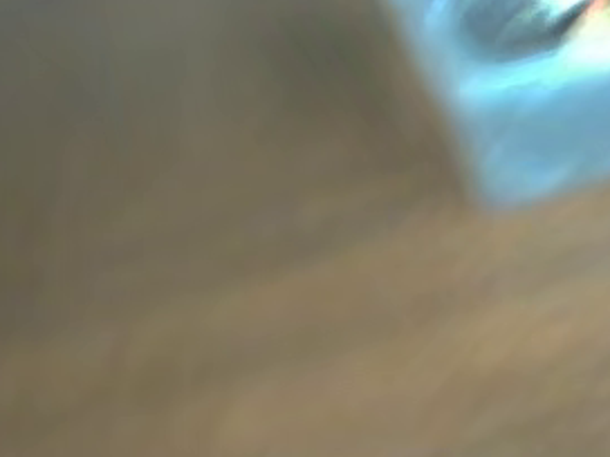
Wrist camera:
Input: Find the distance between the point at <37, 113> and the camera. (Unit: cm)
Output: around 44.7cm
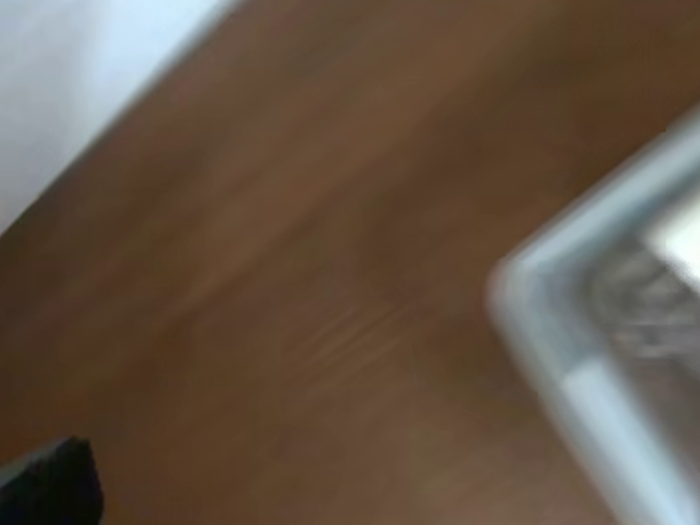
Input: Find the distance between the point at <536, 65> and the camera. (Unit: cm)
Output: around 34.8cm
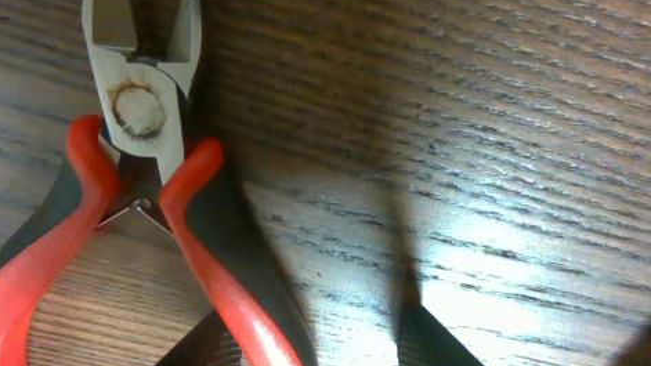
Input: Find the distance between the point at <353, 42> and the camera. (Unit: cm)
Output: around 7.2cm
